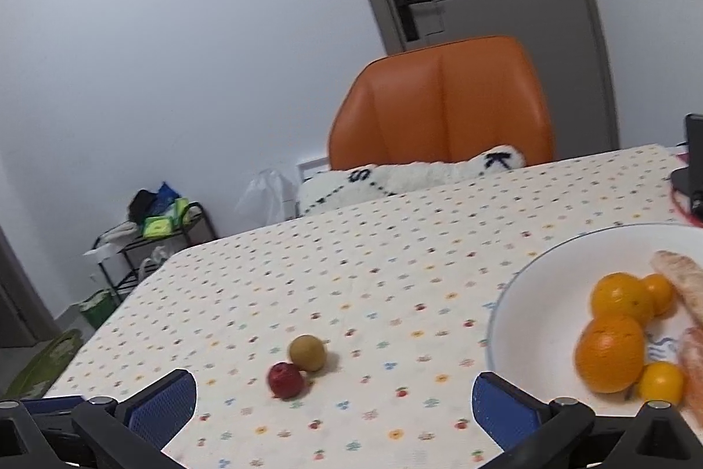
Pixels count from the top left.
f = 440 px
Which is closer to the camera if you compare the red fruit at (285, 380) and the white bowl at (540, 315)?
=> white bowl
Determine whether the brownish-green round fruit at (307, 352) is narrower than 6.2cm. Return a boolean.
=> True
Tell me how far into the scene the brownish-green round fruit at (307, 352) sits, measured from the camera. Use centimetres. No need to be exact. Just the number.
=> 29
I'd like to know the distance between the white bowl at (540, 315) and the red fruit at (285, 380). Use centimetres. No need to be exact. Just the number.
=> 16
